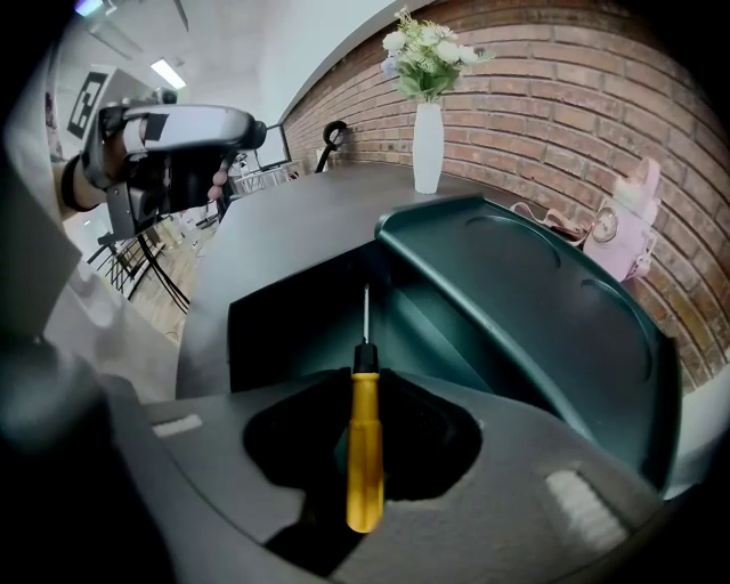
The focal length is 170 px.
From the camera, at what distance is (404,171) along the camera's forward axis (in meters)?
0.61

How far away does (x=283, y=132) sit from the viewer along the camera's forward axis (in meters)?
1.36

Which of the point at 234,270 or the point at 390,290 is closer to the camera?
the point at 390,290

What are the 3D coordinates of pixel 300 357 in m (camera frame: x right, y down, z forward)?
(-0.057, 0.062, 0.138)

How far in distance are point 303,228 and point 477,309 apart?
31.1cm

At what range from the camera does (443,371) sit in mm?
117

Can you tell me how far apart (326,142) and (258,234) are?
0.97 m

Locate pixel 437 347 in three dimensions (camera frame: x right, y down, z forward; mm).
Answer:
(58, 50, 129)

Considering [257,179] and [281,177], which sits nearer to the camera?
[257,179]

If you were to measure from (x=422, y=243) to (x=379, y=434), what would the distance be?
0.423ft

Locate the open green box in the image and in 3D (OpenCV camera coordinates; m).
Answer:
(524, 308), at (0.080, 0.011, 0.069)

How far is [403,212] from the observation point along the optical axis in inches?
5.06

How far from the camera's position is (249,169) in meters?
1.62

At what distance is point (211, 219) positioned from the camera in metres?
2.87

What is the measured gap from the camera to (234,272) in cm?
23.5

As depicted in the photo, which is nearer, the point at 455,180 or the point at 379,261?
the point at 379,261

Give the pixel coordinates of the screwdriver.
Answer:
(363, 456)

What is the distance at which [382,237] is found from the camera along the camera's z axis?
0.13m

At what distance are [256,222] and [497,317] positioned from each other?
1.592 ft
